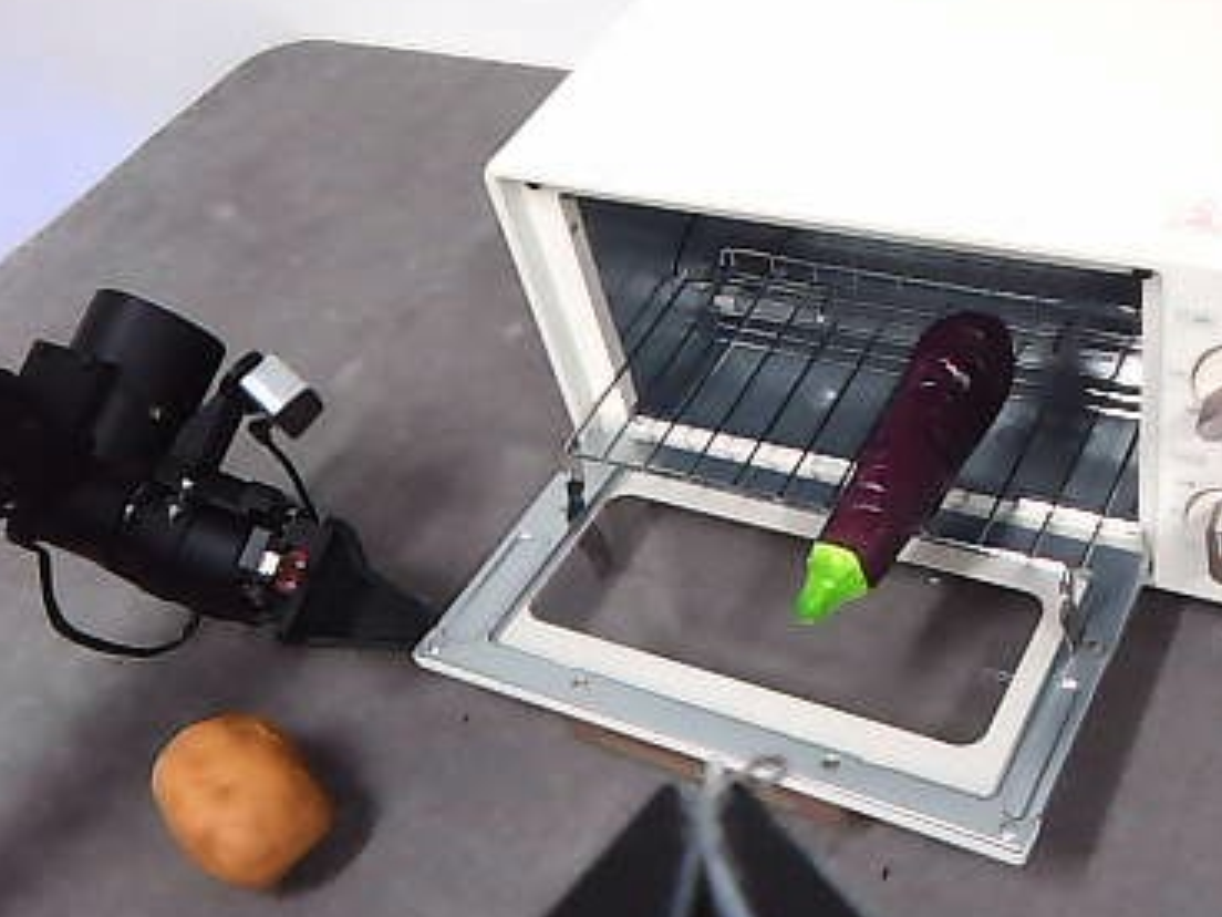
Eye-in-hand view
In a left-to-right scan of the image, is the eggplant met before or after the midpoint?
after
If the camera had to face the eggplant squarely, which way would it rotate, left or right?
right
